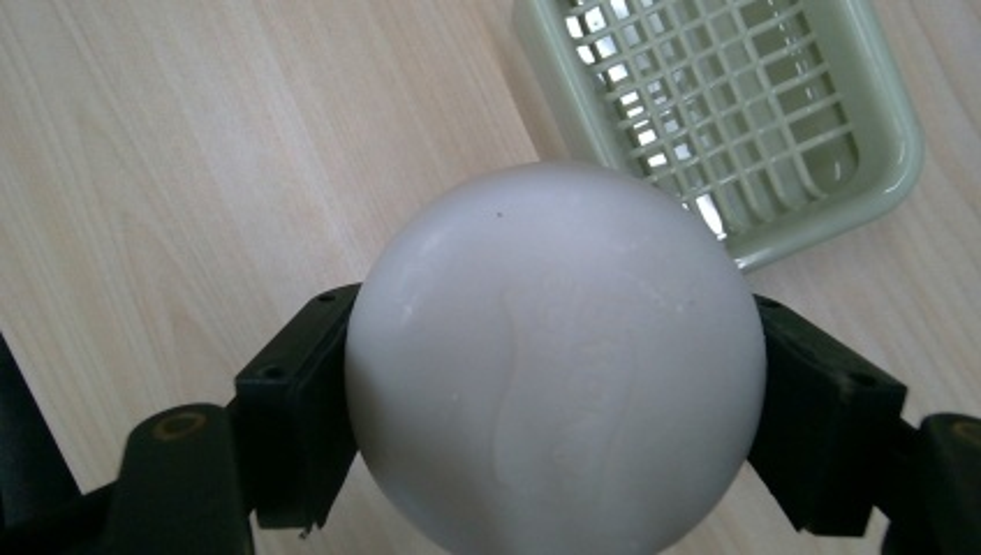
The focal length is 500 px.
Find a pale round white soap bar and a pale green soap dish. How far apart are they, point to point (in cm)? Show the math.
Pale round white soap bar: at (556, 359), depth ~ 6.8 cm
Pale green soap dish: at (734, 98), depth ~ 16.0 cm
Difference across the image ~ 9.7 cm
Depth difference = 16.0 - 6.8 = 9.2 cm
Distance = sqrt(difference across the image**2 + depth difference**2) = sqrt(9.7**2 + 9.2**2) = 13.4 cm
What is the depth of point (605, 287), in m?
0.07
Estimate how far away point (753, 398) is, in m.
0.07
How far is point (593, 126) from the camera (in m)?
0.14
